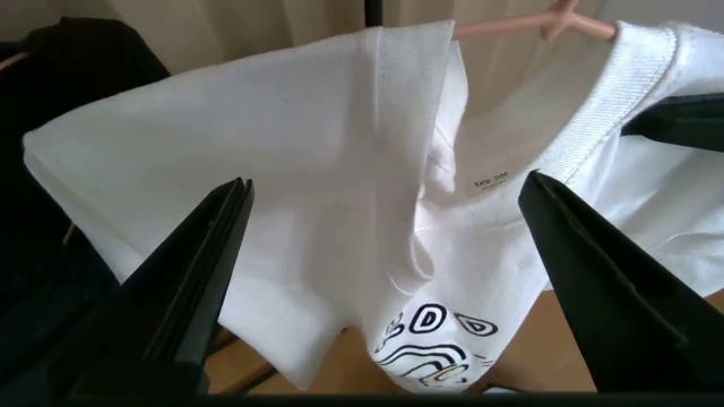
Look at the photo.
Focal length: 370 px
Q1. Say which is nearer to the lens: point column 510, row 355 or point column 34, row 339.
A1. Point column 34, row 339

Q2. Say which is nearer to the lens: point column 42, row 306 or point column 517, row 364.
A2. Point column 42, row 306

Q3. What is the distance between point column 75, row 302 and point column 34, row 339, measured point to point? (Unit: millimetres)
A3. 36 mm

Q4. Can you measure point column 72, row 285 to point column 42, row 306? (Unit: millimetres)
A4. 24 mm

Q5. Guess how far point column 75, row 302 is from the lens. (Unit: millimetres)
A5. 310 mm

Q6. Point column 33, row 292: more than 190 mm from the lens or not?
A6. Yes

Q7. What is the depth value of point column 72, row 285? (Unit: millimetres)
A7. 310 mm

